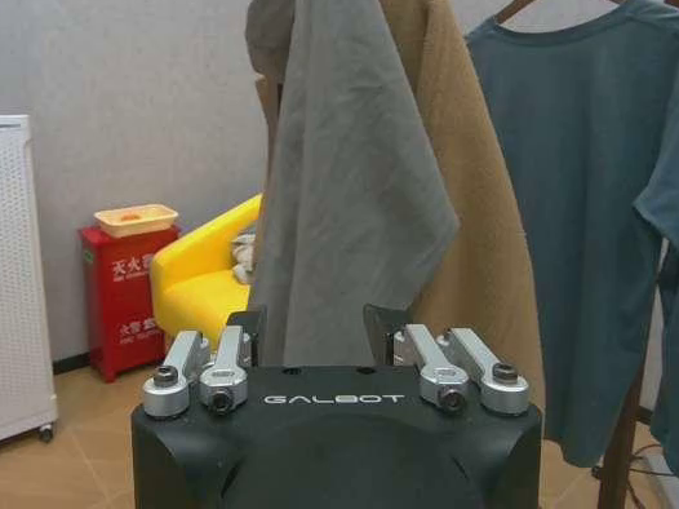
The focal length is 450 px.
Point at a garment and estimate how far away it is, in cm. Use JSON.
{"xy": [594, 101], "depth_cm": 62.8}
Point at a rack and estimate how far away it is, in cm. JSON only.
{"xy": [615, 486], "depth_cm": 96.1}
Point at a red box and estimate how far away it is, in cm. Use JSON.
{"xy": [124, 333], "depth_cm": 164.9}
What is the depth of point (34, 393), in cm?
136.8
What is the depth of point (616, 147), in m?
0.617
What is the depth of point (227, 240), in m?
1.722
